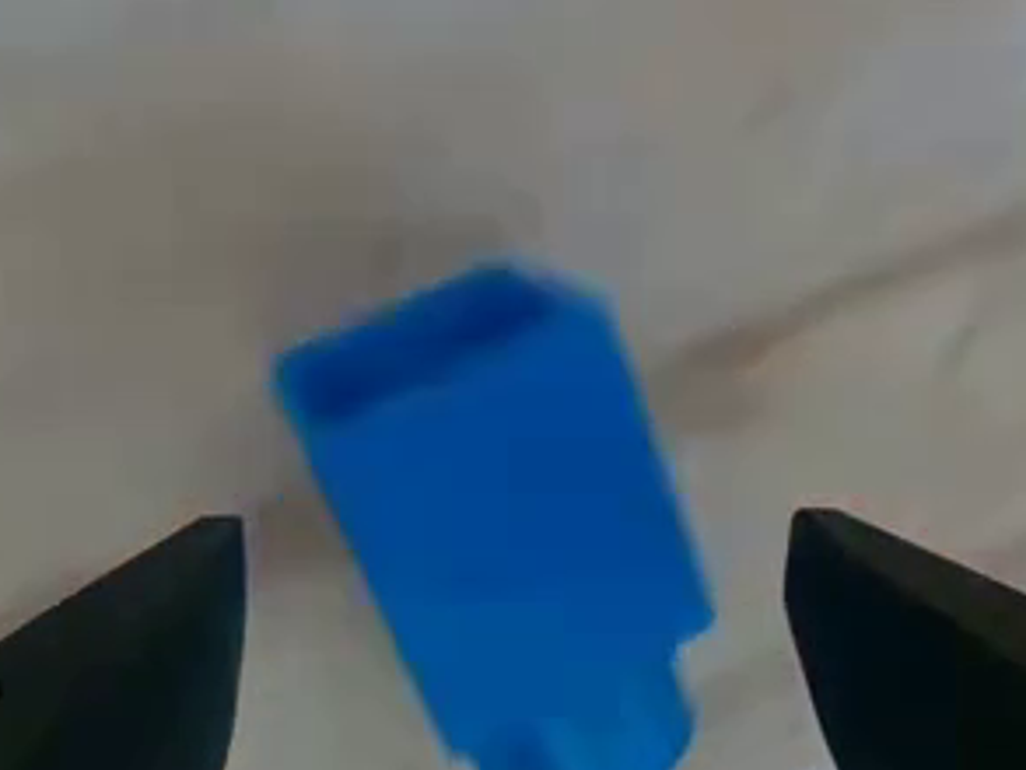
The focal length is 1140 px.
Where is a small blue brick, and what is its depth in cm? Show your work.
Pixel: (498, 533)
Opposite edges: (378, 610), (671, 485)
Apparent size = sqrt((671 - 378)^2 + (610 - 485)^2) = 319 px
Actual size: about 3.1 cm
Depth = focal length * actual size / apparent size = 1140 * 3.1 / 319 = 11.1 cm
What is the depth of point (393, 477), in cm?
10.6
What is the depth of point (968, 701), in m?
0.076
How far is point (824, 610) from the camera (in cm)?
9.7
